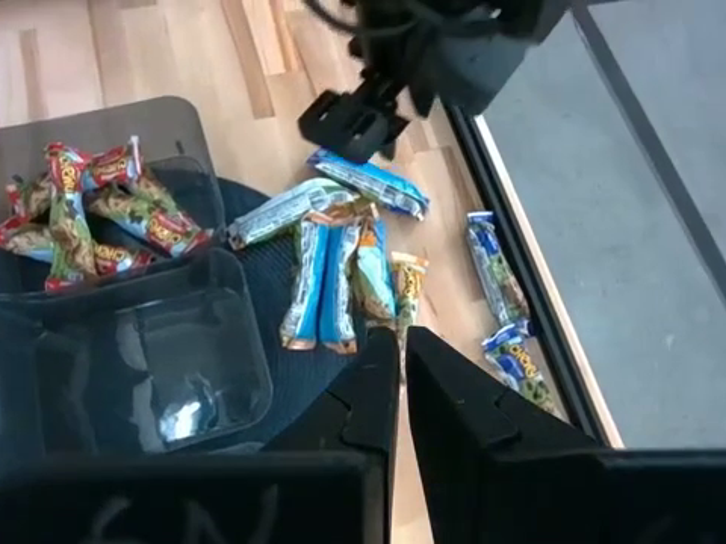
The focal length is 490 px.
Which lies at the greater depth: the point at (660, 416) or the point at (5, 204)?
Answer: point at (660, 416)
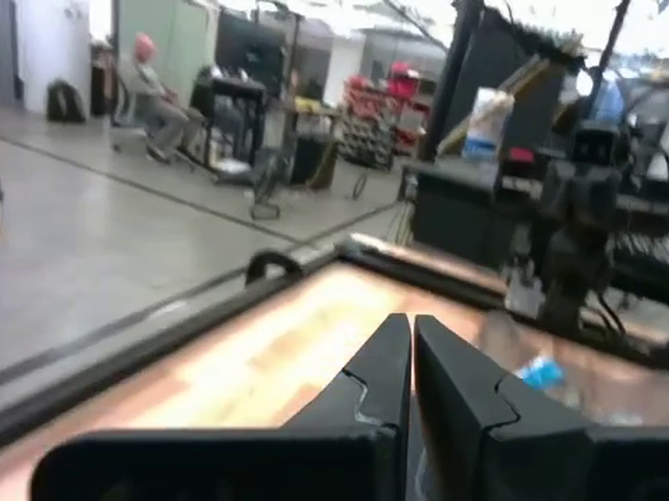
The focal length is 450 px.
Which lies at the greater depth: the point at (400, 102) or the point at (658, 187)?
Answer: point at (400, 102)
